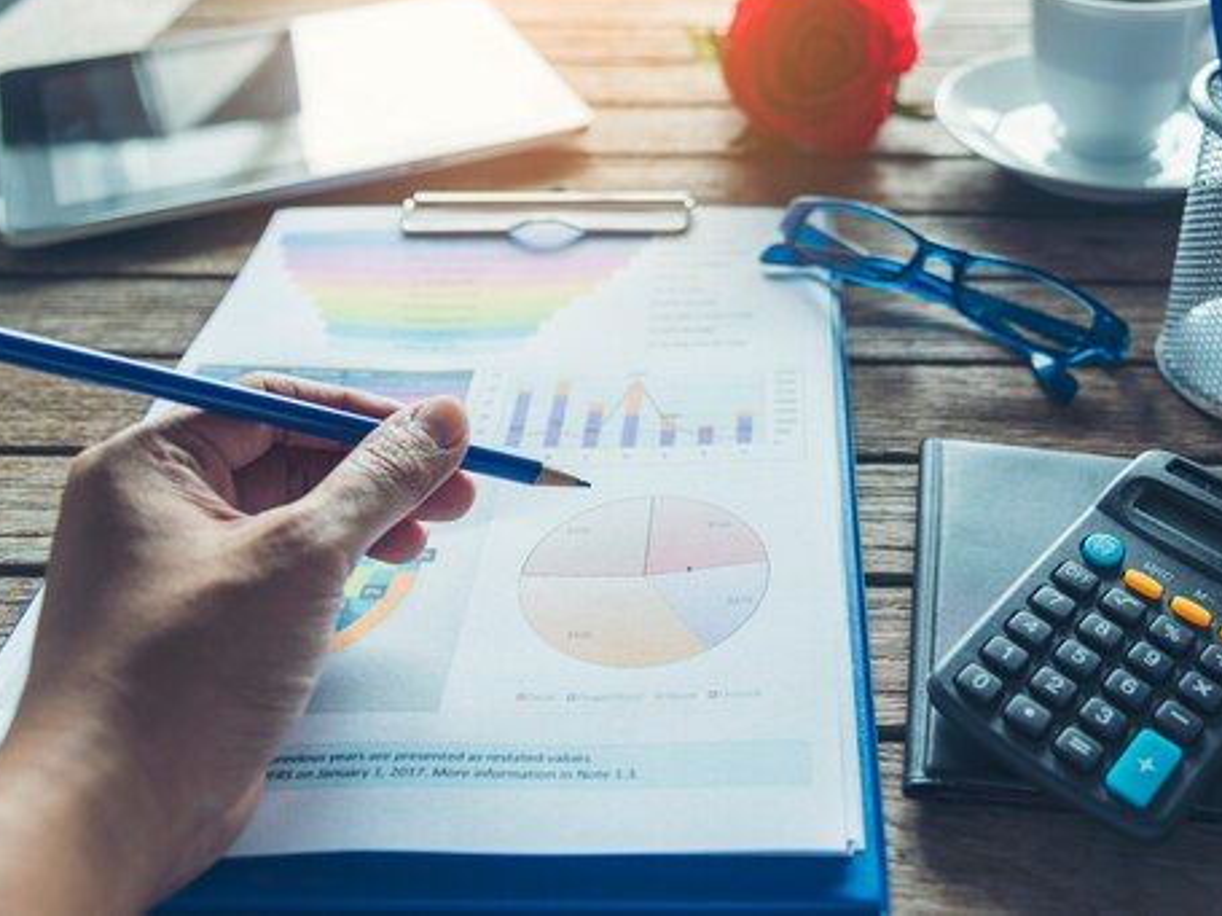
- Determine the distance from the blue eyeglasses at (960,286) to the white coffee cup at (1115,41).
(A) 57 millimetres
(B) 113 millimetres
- B
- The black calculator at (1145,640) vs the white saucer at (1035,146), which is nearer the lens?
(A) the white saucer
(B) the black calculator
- B
